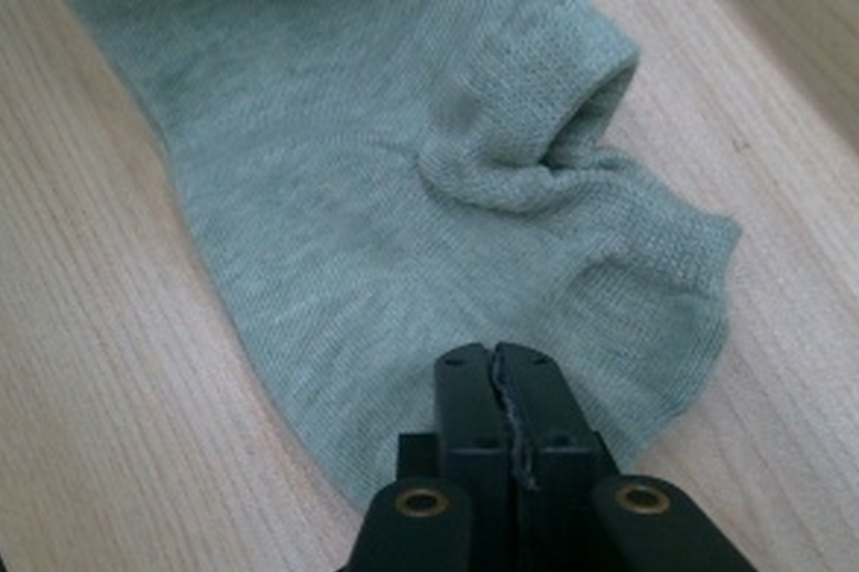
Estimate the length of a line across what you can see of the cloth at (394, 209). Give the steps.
Physical size ≈ 8.0 cm
Edges: (225, 294), (619, 99)
Apparent size = √((619 - 225)² + (294 - 99)²) = 440 px
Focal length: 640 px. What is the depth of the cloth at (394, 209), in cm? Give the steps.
Distance from the camera = focal length × physical size / apparent size = 640 × 8.0 / 440 = 11.6 cm
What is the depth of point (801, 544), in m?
0.11
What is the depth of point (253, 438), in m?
0.12
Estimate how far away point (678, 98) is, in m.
0.12
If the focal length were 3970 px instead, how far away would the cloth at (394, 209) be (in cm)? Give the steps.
Distance from the camera = focal length × physical size / apparent size = 3970 × 8.0 / 440 = 72.2 cm
